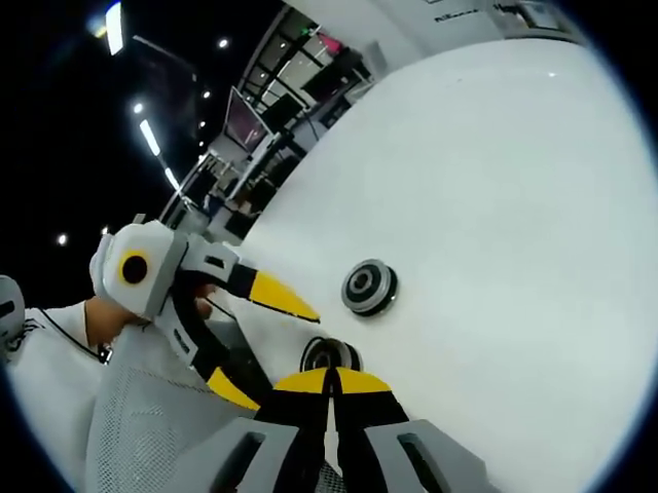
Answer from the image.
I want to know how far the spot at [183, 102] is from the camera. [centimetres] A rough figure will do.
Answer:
220 cm
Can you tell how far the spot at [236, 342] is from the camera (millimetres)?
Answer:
304 mm
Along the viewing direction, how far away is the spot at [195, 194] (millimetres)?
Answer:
2736 mm
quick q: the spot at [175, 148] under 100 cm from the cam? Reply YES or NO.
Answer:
NO
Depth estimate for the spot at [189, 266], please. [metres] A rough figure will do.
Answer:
0.15 m
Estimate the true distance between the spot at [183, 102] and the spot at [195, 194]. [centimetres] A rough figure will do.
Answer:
172 cm
